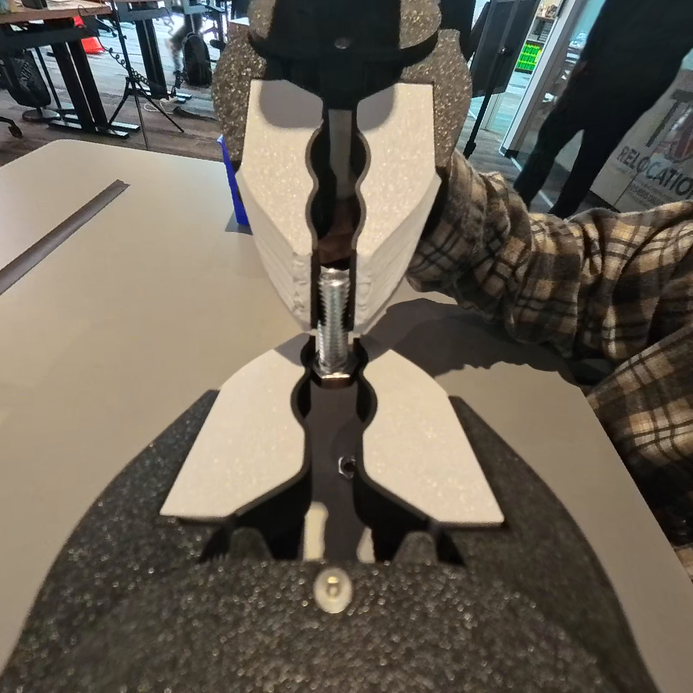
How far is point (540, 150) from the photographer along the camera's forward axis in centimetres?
168.6

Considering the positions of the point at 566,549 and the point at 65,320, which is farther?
the point at 65,320

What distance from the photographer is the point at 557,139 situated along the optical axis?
158.3cm

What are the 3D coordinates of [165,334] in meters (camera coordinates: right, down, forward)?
(-0.171, -0.010, 0.306)

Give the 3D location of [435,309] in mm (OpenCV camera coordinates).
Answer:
(105, -43, 400)

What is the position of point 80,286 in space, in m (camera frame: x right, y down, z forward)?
(-0.274, -0.060, 0.334)

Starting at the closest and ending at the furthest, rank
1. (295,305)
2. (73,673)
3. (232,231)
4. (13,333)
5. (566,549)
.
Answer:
1. (73,673)
2. (566,549)
3. (295,305)
4. (13,333)
5. (232,231)

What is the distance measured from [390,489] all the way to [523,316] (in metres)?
0.326

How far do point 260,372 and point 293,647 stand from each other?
6.9cm

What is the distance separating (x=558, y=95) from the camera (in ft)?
10.635

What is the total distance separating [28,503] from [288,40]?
0.920 feet

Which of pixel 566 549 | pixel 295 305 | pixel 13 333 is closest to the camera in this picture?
pixel 566 549

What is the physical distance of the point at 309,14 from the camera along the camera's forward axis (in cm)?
12.9

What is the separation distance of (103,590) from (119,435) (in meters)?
0.225

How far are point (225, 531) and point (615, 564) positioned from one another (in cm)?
28.8

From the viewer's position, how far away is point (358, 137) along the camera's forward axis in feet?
0.377

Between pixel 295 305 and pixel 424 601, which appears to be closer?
pixel 424 601

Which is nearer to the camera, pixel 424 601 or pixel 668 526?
pixel 424 601

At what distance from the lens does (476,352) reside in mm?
356

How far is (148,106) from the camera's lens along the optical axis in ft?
10.302

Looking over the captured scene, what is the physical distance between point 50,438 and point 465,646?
0.290 m

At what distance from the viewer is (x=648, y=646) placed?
19.4cm

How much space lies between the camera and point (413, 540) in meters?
0.058
